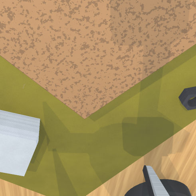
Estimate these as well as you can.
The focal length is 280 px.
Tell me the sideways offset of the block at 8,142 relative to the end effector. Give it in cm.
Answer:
left: 5.0
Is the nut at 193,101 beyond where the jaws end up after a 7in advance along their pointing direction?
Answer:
no
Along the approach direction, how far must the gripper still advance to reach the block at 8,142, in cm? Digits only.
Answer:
9.0
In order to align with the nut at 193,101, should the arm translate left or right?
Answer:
right
